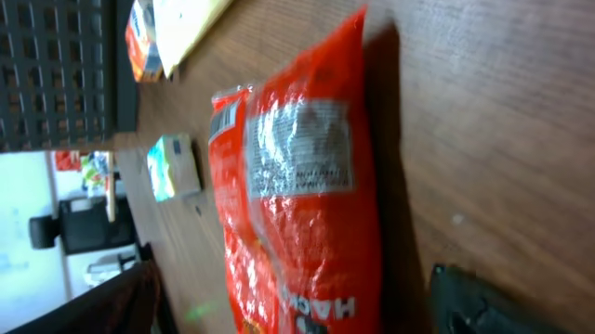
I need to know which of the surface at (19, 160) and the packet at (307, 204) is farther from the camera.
the surface at (19, 160)
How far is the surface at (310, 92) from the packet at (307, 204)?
0.038 metres
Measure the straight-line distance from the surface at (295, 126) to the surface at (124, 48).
0.426 metres
